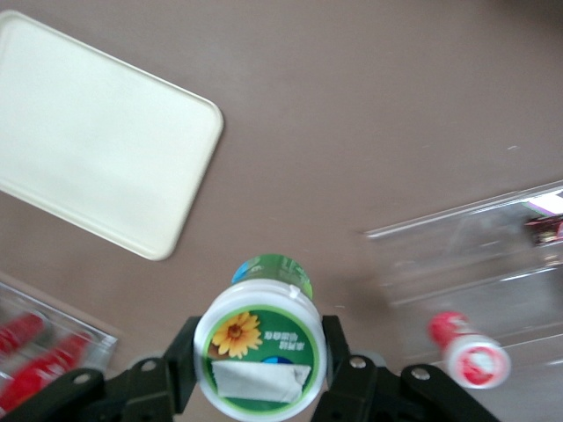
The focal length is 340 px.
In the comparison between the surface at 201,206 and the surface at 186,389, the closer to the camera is the surface at 186,389.
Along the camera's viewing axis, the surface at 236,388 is 0.131 meters out.
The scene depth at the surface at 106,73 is 0.520 meters.
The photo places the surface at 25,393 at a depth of 0.446 meters.
